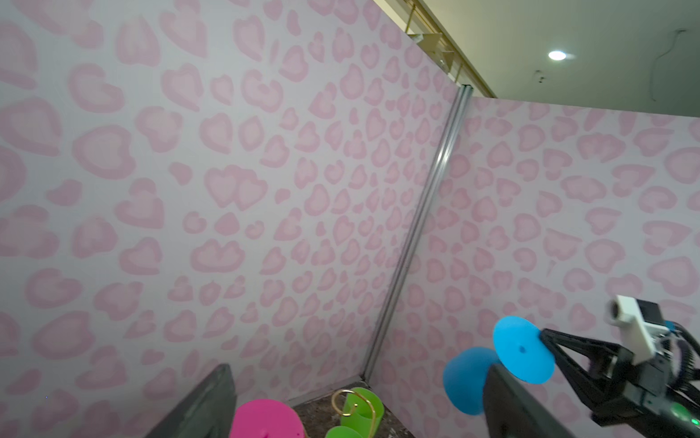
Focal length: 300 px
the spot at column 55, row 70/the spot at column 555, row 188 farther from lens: The spot at column 555, row 188.
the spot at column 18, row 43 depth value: 34.3 cm.
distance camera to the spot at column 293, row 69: 57.3 cm.
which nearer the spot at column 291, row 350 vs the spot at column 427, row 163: The spot at column 291, row 350.
